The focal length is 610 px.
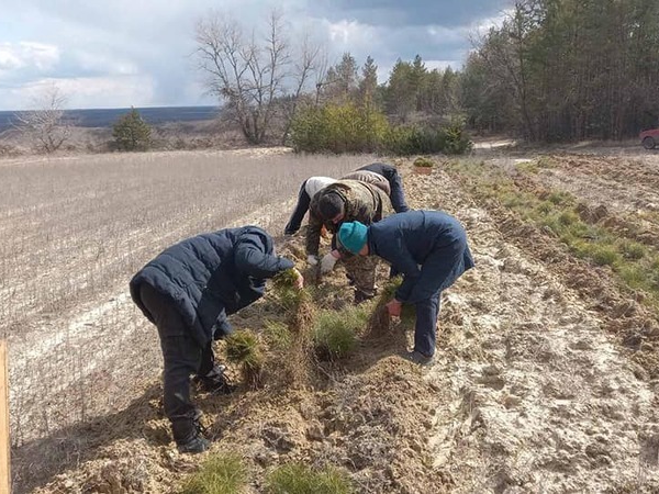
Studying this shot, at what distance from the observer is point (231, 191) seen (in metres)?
15.8

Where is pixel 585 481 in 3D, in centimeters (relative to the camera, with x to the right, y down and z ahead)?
(151, 139, 353)

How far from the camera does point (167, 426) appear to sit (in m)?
4.05

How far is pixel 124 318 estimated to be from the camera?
636 cm

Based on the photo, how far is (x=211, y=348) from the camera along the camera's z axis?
4489 millimetres

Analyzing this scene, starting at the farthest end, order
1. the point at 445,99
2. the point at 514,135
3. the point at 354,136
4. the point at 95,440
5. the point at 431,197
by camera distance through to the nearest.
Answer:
the point at 445,99 → the point at 514,135 → the point at 354,136 → the point at 431,197 → the point at 95,440

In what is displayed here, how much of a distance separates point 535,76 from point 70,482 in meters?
34.8

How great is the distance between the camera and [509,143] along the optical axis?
1462 inches

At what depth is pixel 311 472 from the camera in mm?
3481

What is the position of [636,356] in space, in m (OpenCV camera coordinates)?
(2.51, 0.90, 4.86)

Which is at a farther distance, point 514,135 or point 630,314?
point 514,135

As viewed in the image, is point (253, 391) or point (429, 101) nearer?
point (253, 391)

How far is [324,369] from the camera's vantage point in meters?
4.82

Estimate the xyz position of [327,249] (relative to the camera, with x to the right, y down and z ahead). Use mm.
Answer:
(-16, 36, 8076)

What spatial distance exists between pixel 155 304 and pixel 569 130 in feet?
113

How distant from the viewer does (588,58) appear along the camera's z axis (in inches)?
1270

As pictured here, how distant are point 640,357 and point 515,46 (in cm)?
3319

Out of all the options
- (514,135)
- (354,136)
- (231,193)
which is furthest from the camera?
(514,135)

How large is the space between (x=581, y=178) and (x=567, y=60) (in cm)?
2011

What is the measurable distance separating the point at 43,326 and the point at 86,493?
10.6ft

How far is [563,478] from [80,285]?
19.7ft

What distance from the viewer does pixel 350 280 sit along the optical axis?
6715 millimetres

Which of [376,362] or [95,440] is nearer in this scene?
[95,440]
